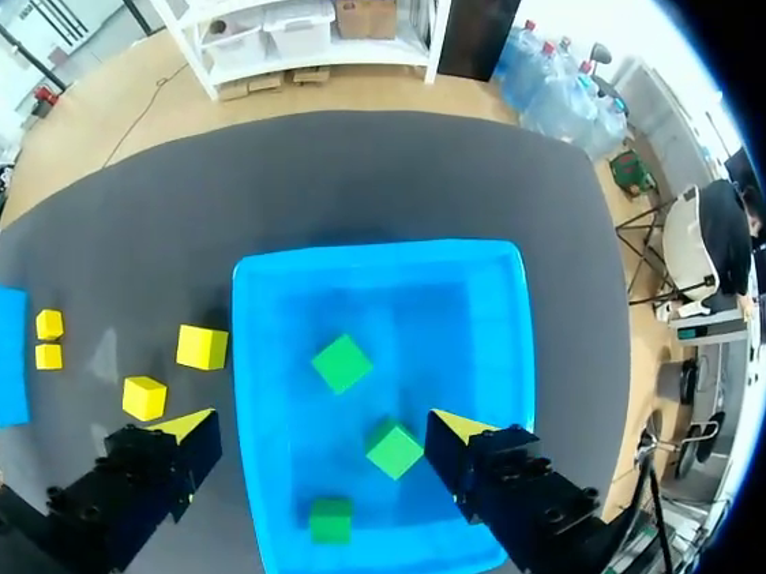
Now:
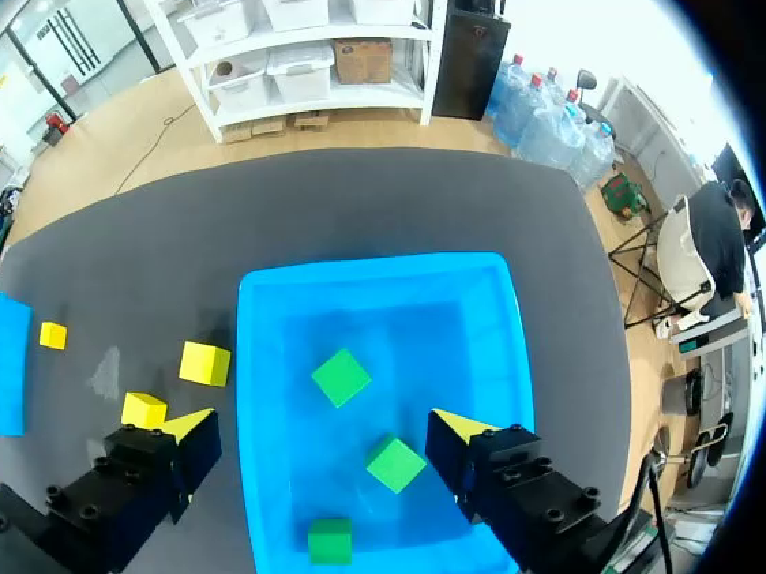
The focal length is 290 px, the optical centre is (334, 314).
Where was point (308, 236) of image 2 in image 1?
[307, 209]
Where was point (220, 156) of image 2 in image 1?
[215, 117]
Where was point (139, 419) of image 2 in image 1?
[139, 407]
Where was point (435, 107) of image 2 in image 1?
[441, 65]
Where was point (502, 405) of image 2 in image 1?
[504, 398]
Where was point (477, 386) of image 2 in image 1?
[479, 374]
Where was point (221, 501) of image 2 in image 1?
[223, 481]
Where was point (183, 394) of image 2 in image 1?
[181, 379]
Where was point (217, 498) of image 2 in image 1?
[219, 479]
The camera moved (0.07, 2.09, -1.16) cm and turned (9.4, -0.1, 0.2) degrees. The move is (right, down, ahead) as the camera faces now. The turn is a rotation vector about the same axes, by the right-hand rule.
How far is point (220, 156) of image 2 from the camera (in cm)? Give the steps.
Same point in image 1: (215, 117)
Lens distortion: too large to triangulate
Estimated depth ≈ 124.3 cm
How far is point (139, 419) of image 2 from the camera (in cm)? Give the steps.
Same point in image 1: (139, 407)
Lens distortion: too large to triangulate
Estimated depth ≈ 19.3 cm
